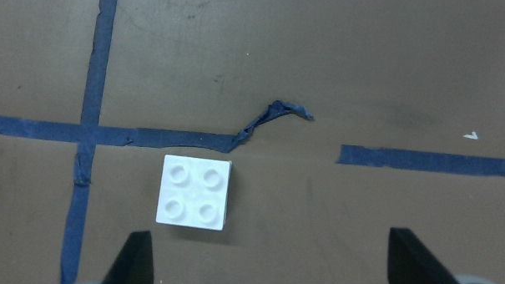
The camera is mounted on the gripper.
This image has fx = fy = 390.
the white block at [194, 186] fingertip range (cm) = 4.4
